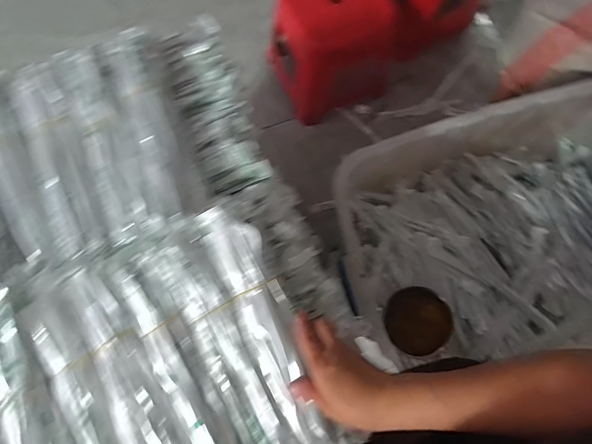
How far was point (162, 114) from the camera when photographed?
1.607ft

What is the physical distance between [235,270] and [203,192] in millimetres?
100

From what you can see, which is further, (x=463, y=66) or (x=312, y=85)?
(x=463, y=66)

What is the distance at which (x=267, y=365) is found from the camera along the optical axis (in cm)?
42.8

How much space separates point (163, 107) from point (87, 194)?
13.6 centimetres

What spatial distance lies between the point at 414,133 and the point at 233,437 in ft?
2.087

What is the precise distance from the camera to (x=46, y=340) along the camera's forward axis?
0.432 metres

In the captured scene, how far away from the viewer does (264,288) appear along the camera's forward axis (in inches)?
17.32

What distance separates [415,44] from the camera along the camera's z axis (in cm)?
115.2

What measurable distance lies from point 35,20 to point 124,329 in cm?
131.6

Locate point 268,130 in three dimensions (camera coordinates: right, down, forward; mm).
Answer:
(-80, -271, 1209)

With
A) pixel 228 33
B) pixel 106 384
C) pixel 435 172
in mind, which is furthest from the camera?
pixel 228 33

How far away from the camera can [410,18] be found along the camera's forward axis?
3.569 ft

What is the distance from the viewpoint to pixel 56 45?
130.8 centimetres

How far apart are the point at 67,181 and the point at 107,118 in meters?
0.090

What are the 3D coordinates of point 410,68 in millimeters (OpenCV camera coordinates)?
(338, -453, 1205)

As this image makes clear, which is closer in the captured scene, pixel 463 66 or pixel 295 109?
pixel 295 109

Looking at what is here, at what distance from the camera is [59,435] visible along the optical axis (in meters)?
0.416

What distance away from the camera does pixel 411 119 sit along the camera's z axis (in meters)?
1.269

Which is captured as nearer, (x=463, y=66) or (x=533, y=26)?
(x=533, y=26)

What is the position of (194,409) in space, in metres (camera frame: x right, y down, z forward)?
(-0.102, 0.190, 0.414)

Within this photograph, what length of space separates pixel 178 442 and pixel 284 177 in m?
0.898

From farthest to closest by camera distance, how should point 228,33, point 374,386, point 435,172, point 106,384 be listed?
point 228,33 → point 435,172 → point 106,384 → point 374,386
